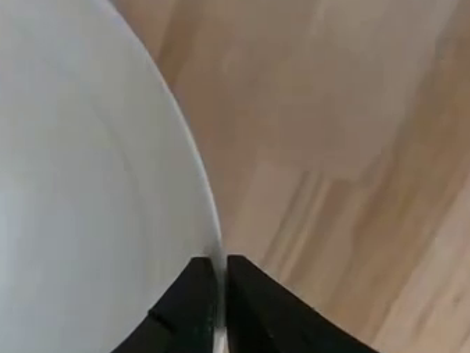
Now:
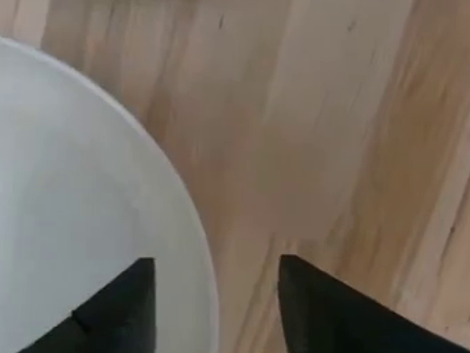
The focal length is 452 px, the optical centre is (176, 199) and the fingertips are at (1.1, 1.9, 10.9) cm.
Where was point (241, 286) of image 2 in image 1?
[263, 224]
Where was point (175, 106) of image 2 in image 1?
[205, 12]
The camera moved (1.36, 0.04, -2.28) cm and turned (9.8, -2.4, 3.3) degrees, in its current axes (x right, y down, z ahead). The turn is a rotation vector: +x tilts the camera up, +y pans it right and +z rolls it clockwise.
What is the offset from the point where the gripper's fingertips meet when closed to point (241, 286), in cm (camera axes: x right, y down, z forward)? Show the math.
In image 1: (263, 224)
Lens distortion: small
Corrected for the turn = (263, 224) rotated by (-9.8, 2.4, -3.3) degrees = (289, 298)
Disparity in x = 289 − 241 = 48 px
Pixels from centre = 289 − 176 = 113 px
Depth = (focal length × move right − pixels from centre × move ahead) ÷ disparity = (452 × 1.36 − 113 × (-2.28)) ÷ 48 = (614.72 − (-257.64)) ÷ 48 = 872.36 ÷ 48 = 18.2 cm
Right of the camera = (x − centre x) × depth ÷ focal length = (241 − 176) × 18.2 ÷ 452 = 2.6 cm
Down from the camera = (y − centre y) × depth ÷ focal length = (286 − 199) × 18.2 ÷ 452 = 3.5 cm
Offset = (right, down, depth) − fingertips = (2.6, 3.5, 18.2) − (1.1, 1.9, 10.9) = (1.5, 1.6, 7.3) cm
Is that point where the fingertips would close? no
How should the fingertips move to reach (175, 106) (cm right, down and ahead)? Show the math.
In image 1: (205, 12)
Lens distortion: small
Corrected for the turn = (205, 12) rotated by (-9.8, 2.4, -3.3) degrees = (214, 95)
Disparity in x = 214 − 175 = 39 px
Pixels from centre = 214 − 176 = 38 px
Depth = (focal length × move right − pixels from centre × move ahead) ÷ disparity = (452 × 1.36 − 38 × (-2.28)) ÷ 39 = (614.72 − (-86.64)) ÷ 39 = 701.36 ÷ 39 = 18.0 cm
Right of the camera = (x − centre x) × depth ÷ focal length = (175 − 176) × 18.0 ÷ 452 = 0.0 cm
Down from the camera = (y − centre y) × depth ÷ focal length = (106 − 199) × 18.0 ÷ 452 = -3.7 cm
Offset = (right, down, depth) − fingertips = (0.0, -3.7, 18.0) − (1.1, 1.9, 10.9) = (-1.1, -5.6, 7.1) cm
Is that point where the fingertips would close? no
